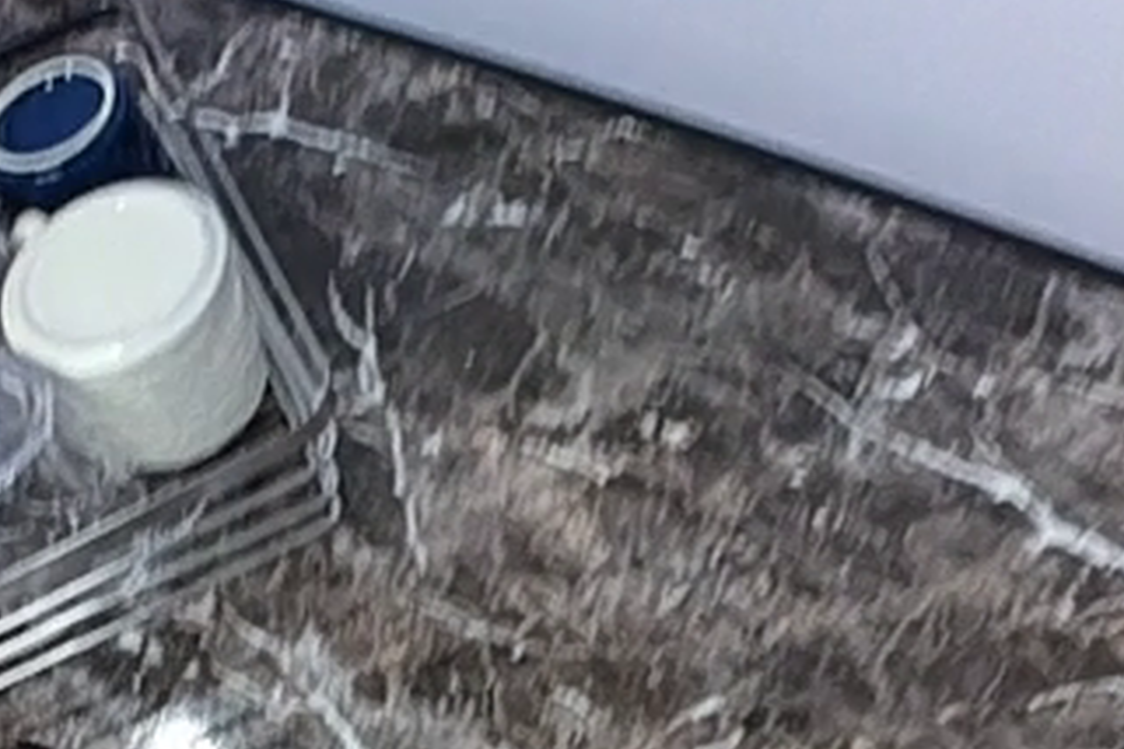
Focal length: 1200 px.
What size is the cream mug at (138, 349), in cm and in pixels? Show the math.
Physical span ~ 12.1 cm
Edge pixels: (87, 197), (177, 466)
Span in the image = sqrt((177 - 87)**2 + (466 - 197)**2) = 284 px
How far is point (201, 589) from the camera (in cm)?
48.6
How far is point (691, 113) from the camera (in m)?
0.68
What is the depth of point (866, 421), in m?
0.53
